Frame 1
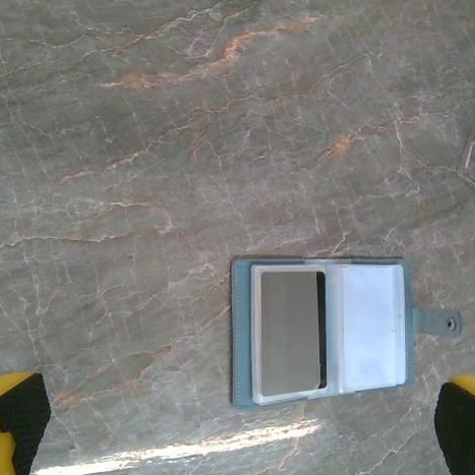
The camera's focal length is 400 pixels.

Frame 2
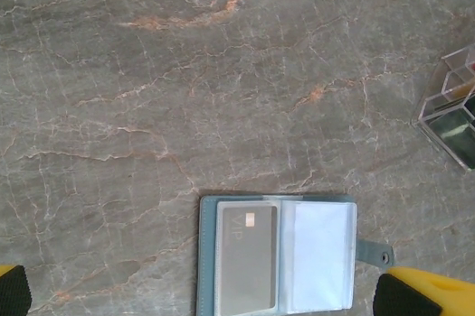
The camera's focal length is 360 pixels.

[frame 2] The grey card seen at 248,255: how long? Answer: 8.8 centimetres
